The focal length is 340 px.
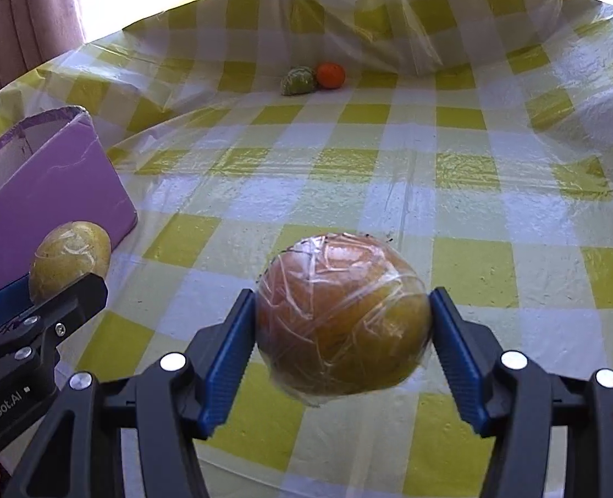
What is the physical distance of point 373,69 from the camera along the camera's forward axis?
451mm

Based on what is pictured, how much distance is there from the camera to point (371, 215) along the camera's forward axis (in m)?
0.254

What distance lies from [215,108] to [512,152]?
408 millimetres

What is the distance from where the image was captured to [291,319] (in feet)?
0.322

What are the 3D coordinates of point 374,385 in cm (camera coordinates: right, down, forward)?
(2.0, 4.2, 9.7)

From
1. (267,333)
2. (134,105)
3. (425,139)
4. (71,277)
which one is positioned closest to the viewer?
(267,333)

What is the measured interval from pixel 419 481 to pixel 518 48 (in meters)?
0.507

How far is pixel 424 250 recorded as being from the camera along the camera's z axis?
0.723ft

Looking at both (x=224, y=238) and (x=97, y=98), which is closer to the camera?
(x=224, y=238)

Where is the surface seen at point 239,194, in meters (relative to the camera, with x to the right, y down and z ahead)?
(-0.061, -0.049, 0.303)

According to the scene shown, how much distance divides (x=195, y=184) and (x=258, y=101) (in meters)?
0.203

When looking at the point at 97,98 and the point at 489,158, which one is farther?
the point at 97,98

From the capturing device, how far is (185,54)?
48.7 centimetres

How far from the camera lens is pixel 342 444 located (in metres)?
0.148

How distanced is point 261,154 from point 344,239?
0.261 meters

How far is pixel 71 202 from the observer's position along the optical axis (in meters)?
0.226

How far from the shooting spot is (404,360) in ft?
0.314

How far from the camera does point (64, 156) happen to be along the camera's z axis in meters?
0.210

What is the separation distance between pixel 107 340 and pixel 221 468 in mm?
129

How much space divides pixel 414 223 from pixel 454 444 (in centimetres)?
15.7

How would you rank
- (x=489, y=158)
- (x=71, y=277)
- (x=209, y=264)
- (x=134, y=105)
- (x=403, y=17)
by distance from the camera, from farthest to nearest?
1. (x=134, y=105)
2. (x=403, y=17)
3. (x=489, y=158)
4. (x=209, y=264)
5. (x=71, y=277)

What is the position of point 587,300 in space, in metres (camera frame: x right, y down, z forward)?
(0.178, 0.040, 0.161)

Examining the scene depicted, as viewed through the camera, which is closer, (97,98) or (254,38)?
(97,98)
